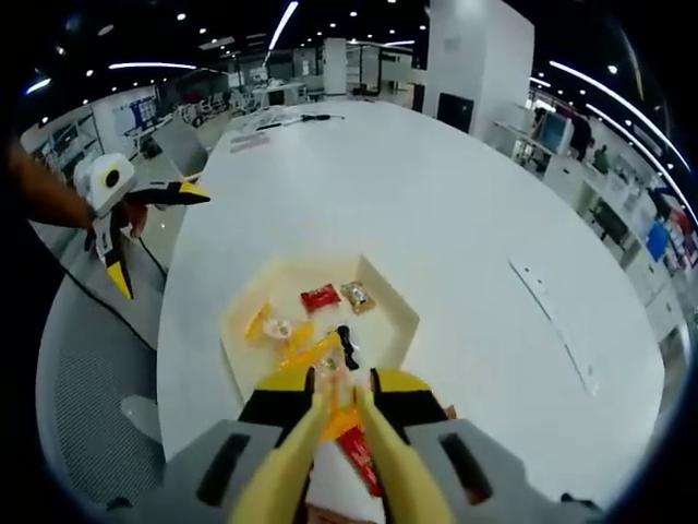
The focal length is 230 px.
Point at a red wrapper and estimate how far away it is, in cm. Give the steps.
Pixel: (321, 297)
Endpoints: (303, 304), (335, 291)
Apparent size = √((335 - 303)² + (304 - 291)²) = 35 px
Physical size ≈ 4.2 cm
Depth = focal length · physical size / apparent size = 230 · 4.2 / 35 = 27.6 cm
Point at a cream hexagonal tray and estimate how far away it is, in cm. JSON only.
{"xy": [384, 330], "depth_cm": 25.2}
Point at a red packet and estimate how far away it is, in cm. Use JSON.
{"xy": [352, 441], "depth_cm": 16.6}
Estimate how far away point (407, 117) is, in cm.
102.5
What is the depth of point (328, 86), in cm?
446.9
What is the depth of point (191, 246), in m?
0.35
